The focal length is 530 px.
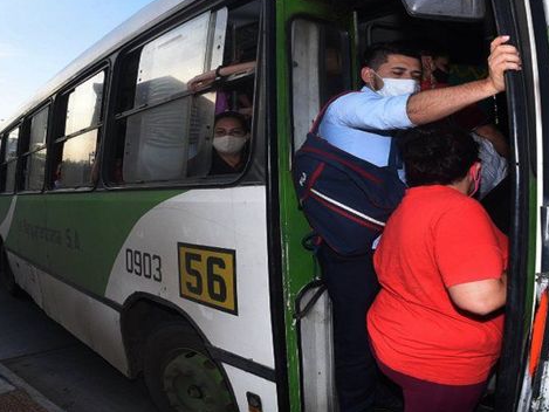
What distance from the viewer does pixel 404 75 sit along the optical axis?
2225 millimetres

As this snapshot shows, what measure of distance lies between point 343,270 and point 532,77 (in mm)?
1038

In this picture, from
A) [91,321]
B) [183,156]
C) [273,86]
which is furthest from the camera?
[91,321]

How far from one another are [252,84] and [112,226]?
158cm

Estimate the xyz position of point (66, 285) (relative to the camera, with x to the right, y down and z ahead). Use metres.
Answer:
(-1.78, 0.68, 4.53)

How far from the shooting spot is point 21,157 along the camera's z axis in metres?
6.32

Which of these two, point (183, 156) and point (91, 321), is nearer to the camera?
point (183, 156)

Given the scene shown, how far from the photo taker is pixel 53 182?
4846 mm

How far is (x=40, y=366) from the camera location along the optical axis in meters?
4.81

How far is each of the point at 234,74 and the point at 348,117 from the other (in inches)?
27.2

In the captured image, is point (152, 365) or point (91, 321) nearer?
point (152, 365)

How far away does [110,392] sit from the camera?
13.8 feet

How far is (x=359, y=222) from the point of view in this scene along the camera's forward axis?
2.11 metres

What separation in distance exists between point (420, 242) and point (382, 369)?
21.7 inches

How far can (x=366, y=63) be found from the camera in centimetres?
230

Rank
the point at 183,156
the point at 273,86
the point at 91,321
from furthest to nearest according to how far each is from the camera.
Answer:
the point at 91,321, the point at 183,156, the point at 273,86

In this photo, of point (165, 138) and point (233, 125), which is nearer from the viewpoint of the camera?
point (233, 125)

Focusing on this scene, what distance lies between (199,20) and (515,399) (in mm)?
2226

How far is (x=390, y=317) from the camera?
1961 mm

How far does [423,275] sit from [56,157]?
3.93m

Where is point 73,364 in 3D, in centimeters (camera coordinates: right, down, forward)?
(-184, 145, 484)

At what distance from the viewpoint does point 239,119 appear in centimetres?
248

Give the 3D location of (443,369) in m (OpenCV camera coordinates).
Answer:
(0.59, 0.57, 1.82)
